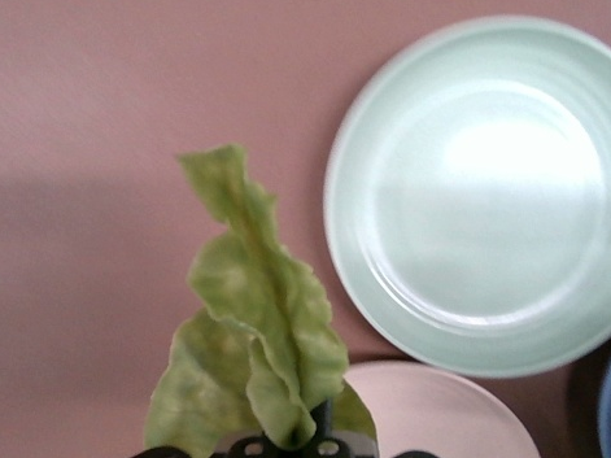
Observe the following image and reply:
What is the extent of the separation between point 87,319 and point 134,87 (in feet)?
0.467

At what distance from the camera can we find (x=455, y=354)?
0.290 m

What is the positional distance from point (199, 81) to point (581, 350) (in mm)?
270

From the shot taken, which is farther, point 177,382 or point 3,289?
point 3,289

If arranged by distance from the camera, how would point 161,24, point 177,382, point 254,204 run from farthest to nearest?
point 161,24 → point 177,382 → point 254,204

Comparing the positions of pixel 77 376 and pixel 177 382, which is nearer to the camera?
pixel 177 382

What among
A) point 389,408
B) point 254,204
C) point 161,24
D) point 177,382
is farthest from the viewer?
point 389,408

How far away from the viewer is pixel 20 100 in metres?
0.296

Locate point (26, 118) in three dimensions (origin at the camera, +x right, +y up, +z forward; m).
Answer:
(-0.160, 0.063, 0.297)

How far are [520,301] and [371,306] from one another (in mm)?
96

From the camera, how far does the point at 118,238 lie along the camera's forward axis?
0.306 meters

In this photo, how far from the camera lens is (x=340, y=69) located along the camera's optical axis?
0.290 meters

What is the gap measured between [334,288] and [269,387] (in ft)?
0.603

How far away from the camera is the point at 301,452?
0.125m

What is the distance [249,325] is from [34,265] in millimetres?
236

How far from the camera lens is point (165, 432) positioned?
15.6 centimetres

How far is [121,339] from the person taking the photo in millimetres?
315

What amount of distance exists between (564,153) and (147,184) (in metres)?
0.247

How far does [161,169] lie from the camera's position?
0.300m

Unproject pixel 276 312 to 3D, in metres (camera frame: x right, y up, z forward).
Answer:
(-0.007, -0.021, 0.129)

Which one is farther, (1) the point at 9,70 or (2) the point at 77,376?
(2) the point at 77,376

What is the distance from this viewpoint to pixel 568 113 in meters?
0.282

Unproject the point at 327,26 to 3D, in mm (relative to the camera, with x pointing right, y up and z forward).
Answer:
(13, 115, 287)
